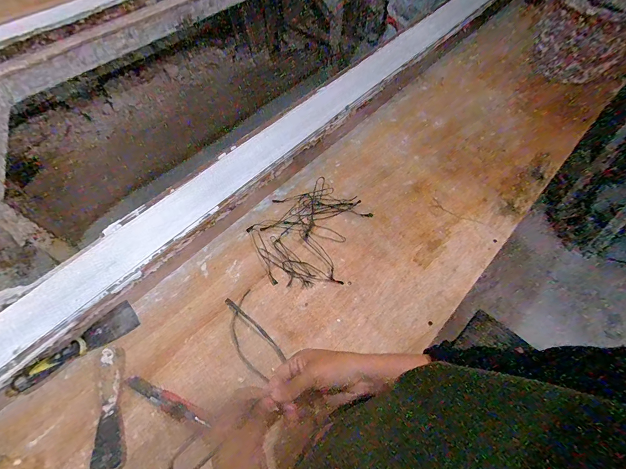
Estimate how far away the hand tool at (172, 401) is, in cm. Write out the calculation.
Edge pixels: (126, 379), (209, 426)
Actual span parallel to the image plane ~ 14.8 cm
Apparent span = sqrt((209 - 126)**2 + (426 - 379)**2) = 95 px
Focal length ~ 320 px
Distance = focal length * actual span / apparent span = 320 * 14.8 / 95 = 49.9 cm
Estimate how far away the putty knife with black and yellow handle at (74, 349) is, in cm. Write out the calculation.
Edge pixels: (8, 395), (134, 311)
Actual span parallel to the image plane ~ 25.3 cm
Apparent span = sqrt((134 - 8)**2 + (395 - 311)**2) = 151 px
Distance = focal length * actual span / apparent span = 320 * 25.3 / 151 = 53.6 cm
